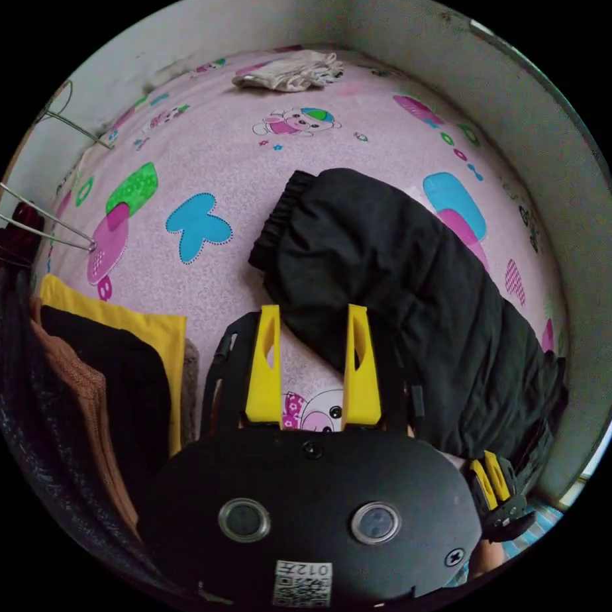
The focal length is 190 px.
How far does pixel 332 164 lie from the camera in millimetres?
169

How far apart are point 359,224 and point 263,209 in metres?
0.094

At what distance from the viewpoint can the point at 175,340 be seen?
10.6cm

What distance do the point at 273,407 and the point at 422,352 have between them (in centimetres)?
12.3

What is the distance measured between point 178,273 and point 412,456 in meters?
0.206

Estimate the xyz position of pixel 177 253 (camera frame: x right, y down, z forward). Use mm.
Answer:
(-126, -52, 153)

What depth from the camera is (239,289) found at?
0.500 ft

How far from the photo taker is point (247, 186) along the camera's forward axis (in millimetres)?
162

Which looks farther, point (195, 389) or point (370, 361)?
point (195, 389)

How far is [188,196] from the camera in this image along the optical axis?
16.0 centimetres

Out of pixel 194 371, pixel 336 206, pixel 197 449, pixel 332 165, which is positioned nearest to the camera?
pixel 197 449

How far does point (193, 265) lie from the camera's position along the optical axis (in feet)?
0.501

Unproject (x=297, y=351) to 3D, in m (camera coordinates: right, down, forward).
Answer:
(-0.007, 0.037, 0.148)

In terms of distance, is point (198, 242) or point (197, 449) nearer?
point (197, 449)

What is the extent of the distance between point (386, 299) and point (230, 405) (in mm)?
118

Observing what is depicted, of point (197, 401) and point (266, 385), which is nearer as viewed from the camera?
point (266, 385)

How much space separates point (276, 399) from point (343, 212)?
4.76 inches

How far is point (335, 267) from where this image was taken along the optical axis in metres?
0.125

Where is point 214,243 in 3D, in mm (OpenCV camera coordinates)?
(-85, -58, 155)

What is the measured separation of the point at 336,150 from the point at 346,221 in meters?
0.133

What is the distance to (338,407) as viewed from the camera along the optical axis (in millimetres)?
145

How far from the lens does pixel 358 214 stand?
4.72 inches

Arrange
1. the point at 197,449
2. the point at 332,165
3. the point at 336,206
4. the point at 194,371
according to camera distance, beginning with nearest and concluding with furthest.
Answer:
the point at 197,449, the point at 336,206, the point at 194,371, the point at 332,165
